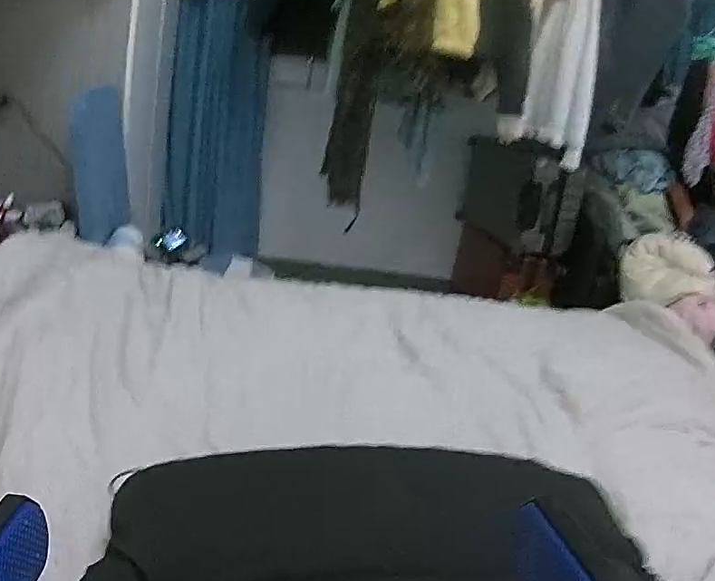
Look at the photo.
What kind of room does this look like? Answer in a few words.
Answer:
A cluttered bedroom
If I drew a straight line from the bed at 292,361 to pixel 585,508, how long would it be?
Answer:
roughly 0.53 m
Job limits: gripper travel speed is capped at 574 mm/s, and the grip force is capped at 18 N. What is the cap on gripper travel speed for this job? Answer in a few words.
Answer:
574 mm/s
I'd like the distance from the camera to the bed at 292,361.
Answer:
roughly 0.87 m
How far into the scene is the blue curtain at 215,125, counting from the camera?
Answer:
roughly 2.25 m
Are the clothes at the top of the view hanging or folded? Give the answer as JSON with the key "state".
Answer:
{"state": "hanging"}
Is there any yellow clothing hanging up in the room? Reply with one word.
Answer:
Yes
